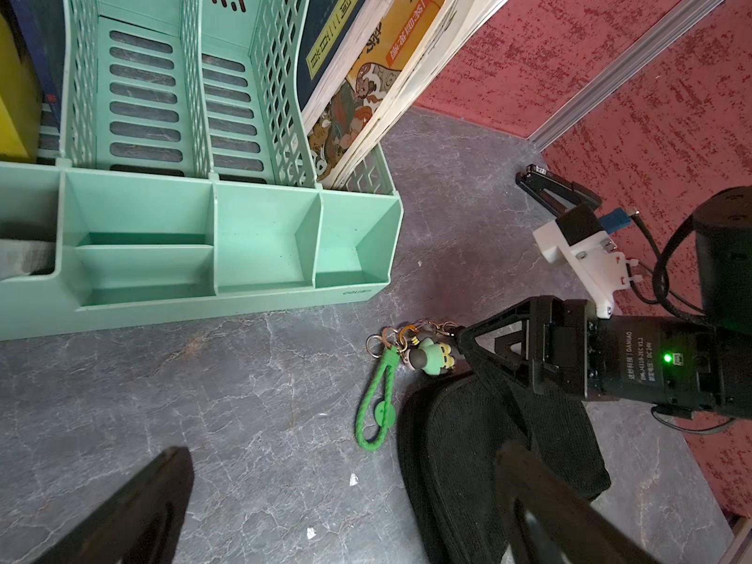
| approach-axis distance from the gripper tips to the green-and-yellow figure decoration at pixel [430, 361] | 8 inches |
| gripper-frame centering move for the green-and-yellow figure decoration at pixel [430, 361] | right 4 inches / down 5 inches |
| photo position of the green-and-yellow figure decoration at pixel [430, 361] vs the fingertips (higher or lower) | higher |
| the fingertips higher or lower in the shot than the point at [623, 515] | higher |
